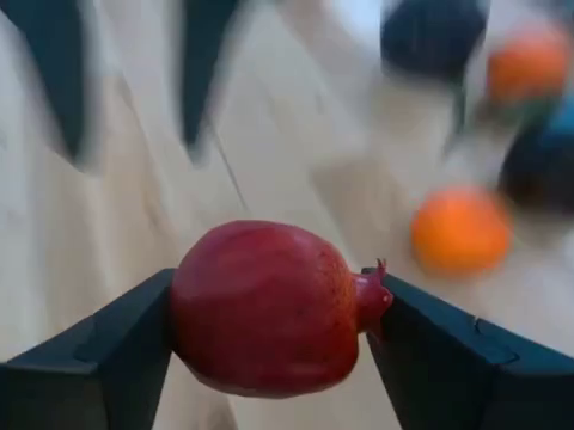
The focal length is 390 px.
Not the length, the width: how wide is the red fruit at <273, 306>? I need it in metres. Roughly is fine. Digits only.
0.05
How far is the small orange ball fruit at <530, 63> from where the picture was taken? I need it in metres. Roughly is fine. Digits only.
0.22
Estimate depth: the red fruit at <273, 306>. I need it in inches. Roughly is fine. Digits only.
3
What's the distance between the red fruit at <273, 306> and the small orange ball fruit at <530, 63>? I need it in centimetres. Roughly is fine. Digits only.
24
